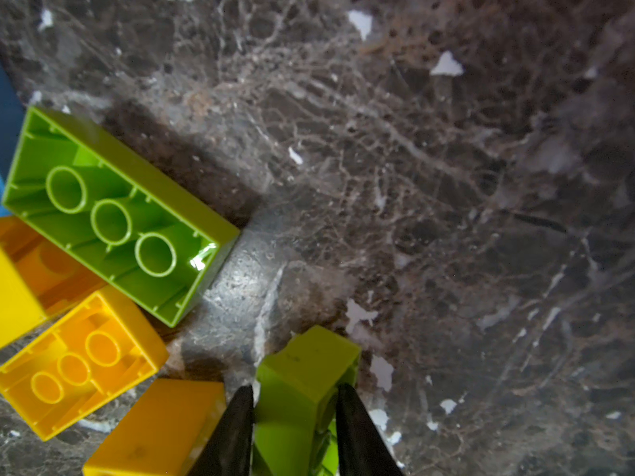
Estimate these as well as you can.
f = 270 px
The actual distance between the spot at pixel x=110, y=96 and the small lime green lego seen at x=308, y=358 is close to 4.2 inches.
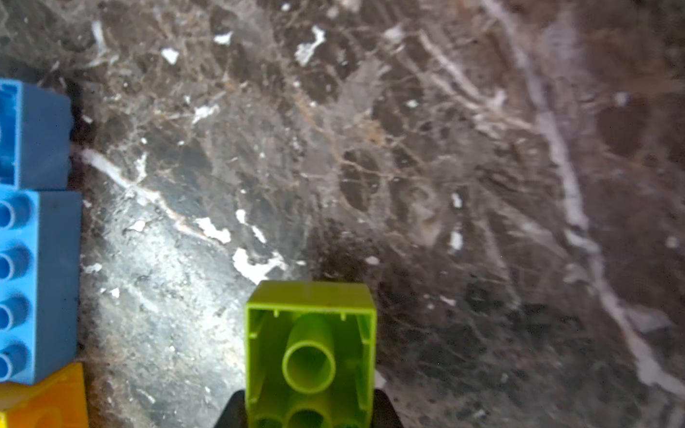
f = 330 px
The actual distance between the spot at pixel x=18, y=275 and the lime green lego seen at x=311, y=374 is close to 4.0 inches.
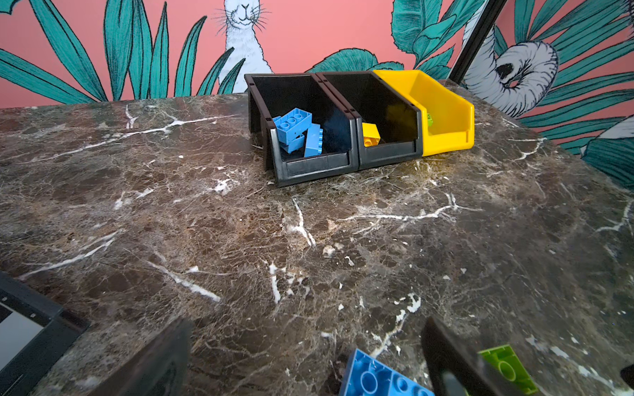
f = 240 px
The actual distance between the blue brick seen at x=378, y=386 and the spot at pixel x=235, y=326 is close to 4.9 inches.
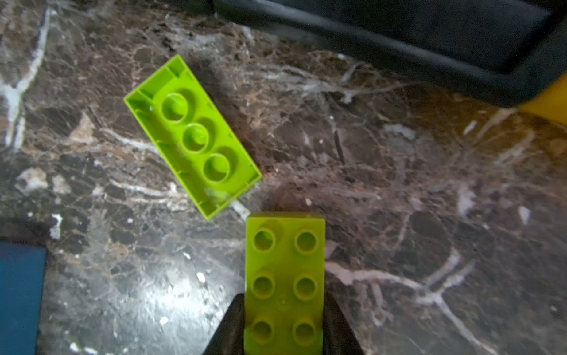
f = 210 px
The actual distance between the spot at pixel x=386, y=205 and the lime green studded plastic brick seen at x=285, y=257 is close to 2.4 inches.
